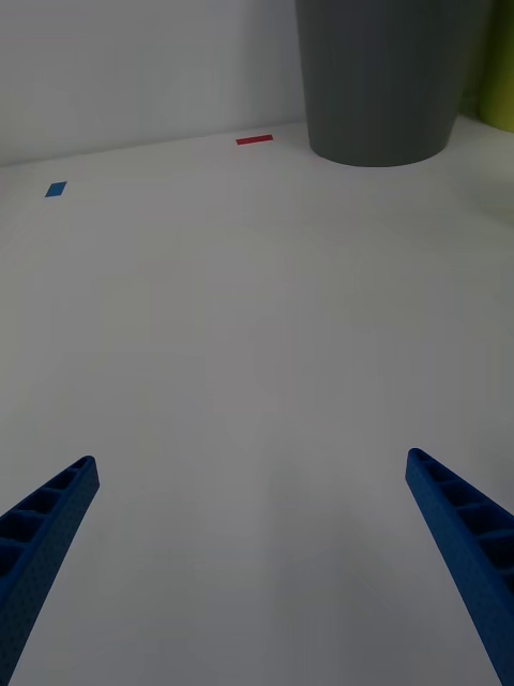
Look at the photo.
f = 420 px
Given the point at <216, 31> and the point at <193, 457>, return the one closer to the camera. Answer: The point at <193, 457>.
How much distance separates the camera from the gray bin at <387, 80>? In centimetres, please. Answer: 38.0 cm.
Tell me how far into the scene the point at <333, 505> sits, measured from the camera. In centimetres, please. Answer: 19.2 cm.
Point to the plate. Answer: Can't see any plate.
